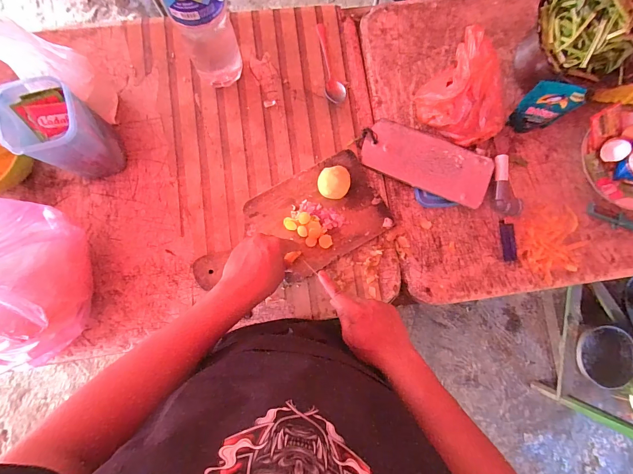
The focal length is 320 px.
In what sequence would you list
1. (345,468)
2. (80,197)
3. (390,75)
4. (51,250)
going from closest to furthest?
(345,468), (51,250), (80,197), (390,75)

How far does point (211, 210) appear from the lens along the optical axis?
22.02 inches

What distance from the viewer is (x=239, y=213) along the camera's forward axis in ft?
1.842

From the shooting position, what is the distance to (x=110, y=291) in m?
0.529

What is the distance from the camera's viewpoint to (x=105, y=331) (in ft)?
1.700

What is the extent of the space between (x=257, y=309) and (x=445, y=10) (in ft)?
2.229

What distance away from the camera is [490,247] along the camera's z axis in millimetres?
569

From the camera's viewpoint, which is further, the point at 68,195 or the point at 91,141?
the point at 68,195

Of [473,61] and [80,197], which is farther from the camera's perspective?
[80,197]

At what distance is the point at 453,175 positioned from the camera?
1.850 feet

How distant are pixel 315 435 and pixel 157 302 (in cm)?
39.5

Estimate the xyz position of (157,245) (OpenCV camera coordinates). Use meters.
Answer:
(-0.275, 0.015, 0.545)

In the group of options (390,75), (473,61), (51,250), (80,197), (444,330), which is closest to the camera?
(51,250)

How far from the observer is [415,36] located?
615 millimetres

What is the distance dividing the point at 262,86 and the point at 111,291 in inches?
17.71

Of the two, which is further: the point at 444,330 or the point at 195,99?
the point at 444,330

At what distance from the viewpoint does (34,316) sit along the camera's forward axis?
1.239 ft

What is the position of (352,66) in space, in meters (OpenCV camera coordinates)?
(0.069, -0.329, 0.607)

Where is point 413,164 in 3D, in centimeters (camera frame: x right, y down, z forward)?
(17.8, -13.2, 57.8)

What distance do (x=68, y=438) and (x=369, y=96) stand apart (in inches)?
25.18

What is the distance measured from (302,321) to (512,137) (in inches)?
20.30

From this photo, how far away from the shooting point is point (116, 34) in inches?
22.91

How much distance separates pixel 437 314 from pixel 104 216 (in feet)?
4.086
